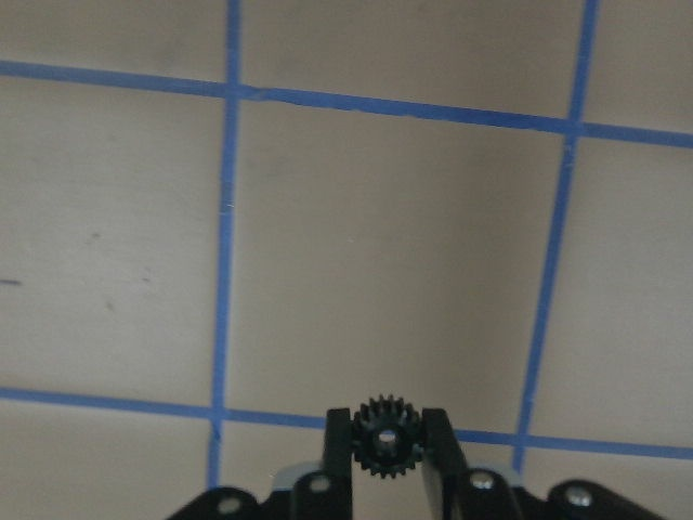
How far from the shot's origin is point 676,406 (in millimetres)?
392

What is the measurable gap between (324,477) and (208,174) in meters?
0.28

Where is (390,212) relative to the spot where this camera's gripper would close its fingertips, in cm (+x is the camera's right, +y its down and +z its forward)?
(1.8, -9.2, 20.2)

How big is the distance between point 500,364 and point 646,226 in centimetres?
14.6

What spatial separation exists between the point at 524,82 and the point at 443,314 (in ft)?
0.57

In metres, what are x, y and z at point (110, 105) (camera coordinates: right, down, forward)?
(-0.164, -0.107, 0.347)

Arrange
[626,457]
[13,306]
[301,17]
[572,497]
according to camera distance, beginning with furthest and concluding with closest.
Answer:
[626,457], [13,306], [301,17], [572,497]

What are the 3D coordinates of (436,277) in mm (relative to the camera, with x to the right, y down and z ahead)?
(65, 13, 372)

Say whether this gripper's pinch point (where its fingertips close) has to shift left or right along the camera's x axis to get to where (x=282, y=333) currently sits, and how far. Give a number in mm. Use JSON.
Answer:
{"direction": "left", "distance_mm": 62}

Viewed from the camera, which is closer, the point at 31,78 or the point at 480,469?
the point at 480,469

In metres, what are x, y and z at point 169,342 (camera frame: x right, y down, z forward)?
(-0.135, 0.062, 0.380)

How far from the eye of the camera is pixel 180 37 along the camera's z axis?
0.34m

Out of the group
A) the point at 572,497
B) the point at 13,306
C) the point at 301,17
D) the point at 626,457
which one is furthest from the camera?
the point at 626,457

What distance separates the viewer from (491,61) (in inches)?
13.52

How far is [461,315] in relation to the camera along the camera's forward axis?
1.238 ft

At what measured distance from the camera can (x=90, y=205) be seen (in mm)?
360

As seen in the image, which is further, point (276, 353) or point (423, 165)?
point (276, 353)

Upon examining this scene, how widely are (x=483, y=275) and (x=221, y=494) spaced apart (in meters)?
0.30

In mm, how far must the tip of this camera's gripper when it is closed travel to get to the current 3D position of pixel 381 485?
275

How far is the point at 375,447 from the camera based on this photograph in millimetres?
145

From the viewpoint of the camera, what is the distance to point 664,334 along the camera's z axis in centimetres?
38.1

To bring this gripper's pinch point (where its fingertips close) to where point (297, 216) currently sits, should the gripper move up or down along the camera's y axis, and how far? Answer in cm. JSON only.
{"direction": "up", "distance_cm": 8.9}

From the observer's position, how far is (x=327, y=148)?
0.35 m

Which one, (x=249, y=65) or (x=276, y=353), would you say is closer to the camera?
(x=249, y=65)

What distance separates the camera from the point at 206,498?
0.11m
